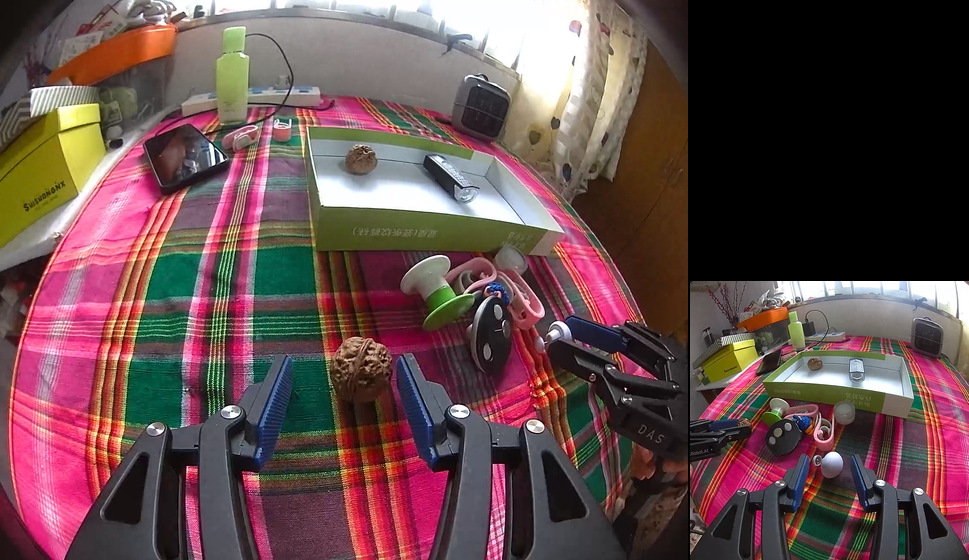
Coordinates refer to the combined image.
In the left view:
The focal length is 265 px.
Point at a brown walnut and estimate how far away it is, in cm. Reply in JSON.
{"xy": [361, 373], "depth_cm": 10.6}
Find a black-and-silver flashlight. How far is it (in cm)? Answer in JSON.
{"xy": [452, 177], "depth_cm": 22.6}
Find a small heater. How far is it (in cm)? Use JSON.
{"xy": [482, 108], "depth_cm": 37.2}
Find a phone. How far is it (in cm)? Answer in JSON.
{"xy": [184, 157], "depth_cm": 21.4}
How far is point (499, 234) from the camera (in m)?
0.180
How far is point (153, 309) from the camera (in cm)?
13.0
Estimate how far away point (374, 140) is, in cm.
24.5
